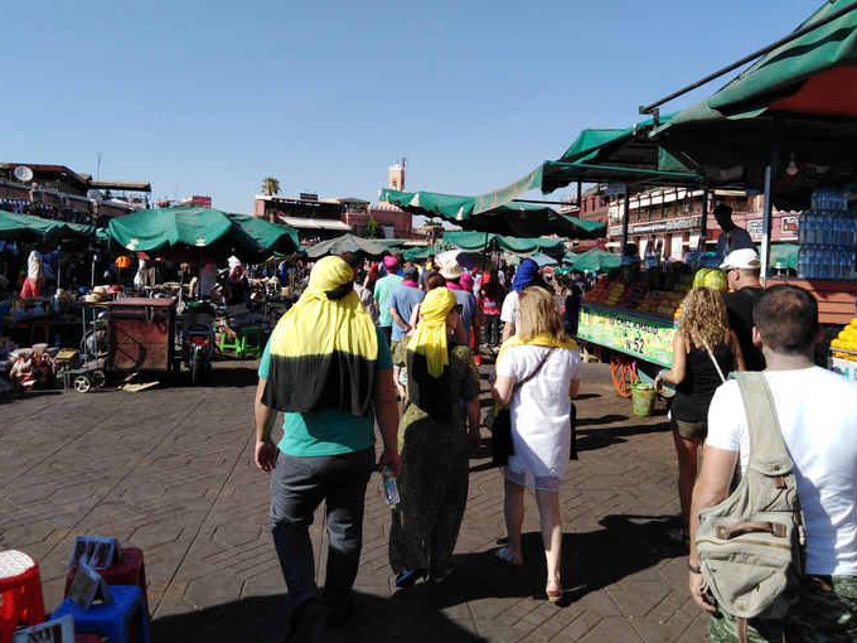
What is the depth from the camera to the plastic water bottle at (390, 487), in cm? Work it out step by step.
Edge pixels: (386, 466), (394, 507)
True size across the view ≈ 20.9 cm
Apparent size = √((394 - 386)² + (507 - 466)²) = 42 px
Focal length ≈ 660 px
Depth = focal length × true size / apparent size = 660 × 20.9 / 42 = 328.4 cm
